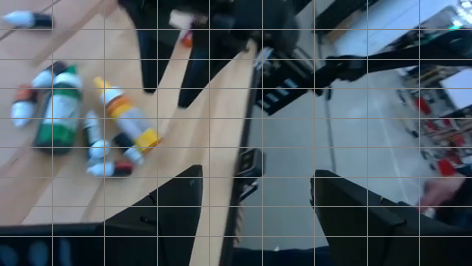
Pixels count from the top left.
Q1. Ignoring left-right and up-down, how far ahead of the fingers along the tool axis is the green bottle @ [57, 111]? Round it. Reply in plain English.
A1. To be level with the green bottle @ [57, 111], the gripper must still advance 15 cm.

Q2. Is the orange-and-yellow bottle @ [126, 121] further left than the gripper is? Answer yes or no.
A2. yes

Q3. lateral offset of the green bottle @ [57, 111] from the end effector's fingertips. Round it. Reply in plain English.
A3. The sideways correction needed to align the end effector with the green bottle @ [57, 111] is 21 cm to the left.

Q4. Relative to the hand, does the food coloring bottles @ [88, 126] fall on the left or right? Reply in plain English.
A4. Relative to the gripper, the food coloring bottles @ [88, 126] is on the left.

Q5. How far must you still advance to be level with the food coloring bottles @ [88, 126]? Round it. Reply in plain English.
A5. For the fingertips to be even with the food coloring bottles @ [88, 126], the arm must advance 18 cm.

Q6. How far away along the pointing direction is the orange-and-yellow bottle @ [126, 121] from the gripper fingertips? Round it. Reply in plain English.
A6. The forward offset of the orange-and-yellow bottle @ [126, 121] from the gripper's fingertips along the gripper's pointing direction is 20 cm.

